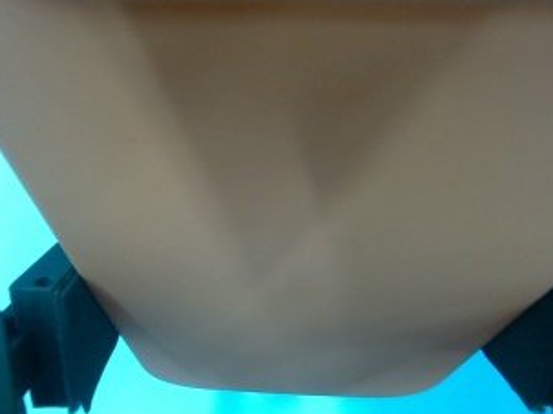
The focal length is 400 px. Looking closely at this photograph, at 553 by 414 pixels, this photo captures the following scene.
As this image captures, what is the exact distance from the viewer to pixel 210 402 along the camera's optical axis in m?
0.152

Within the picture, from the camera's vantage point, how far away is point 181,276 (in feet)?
0.211

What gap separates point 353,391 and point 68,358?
0.067 meters

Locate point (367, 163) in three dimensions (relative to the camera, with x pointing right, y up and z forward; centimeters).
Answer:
(1.0, 0.5, 4.5)

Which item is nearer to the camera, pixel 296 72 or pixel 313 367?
pixel 296 72

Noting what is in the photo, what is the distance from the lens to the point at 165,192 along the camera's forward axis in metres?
0.050

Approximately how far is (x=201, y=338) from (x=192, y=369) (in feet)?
0.060

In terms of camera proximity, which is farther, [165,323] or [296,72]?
[165,323]

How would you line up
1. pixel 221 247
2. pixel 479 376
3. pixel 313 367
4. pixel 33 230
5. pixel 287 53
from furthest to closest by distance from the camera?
pixel 33 230
pixel 479 376
pixel 313 367
pixel 221 247
pixel 287 53

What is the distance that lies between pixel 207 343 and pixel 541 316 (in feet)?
0.200

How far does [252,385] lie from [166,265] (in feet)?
0.173

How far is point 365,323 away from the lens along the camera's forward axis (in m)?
0.074

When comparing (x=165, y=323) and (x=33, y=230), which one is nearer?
(x=165, y=323)

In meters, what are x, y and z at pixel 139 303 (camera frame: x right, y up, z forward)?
(-0.026, -0.018, 0.072)

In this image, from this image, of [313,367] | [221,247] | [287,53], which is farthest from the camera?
[313,367]

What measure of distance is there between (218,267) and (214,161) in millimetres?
22

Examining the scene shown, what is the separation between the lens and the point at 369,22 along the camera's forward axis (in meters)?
0.033

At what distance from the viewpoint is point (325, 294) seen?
6.7 cm

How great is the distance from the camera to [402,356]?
85 mm

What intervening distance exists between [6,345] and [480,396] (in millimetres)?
154

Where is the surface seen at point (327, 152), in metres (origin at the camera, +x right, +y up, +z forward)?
(0.005, 0.006, 0.044)

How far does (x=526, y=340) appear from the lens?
7.2 cm

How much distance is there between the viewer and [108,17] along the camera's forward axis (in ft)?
0.109
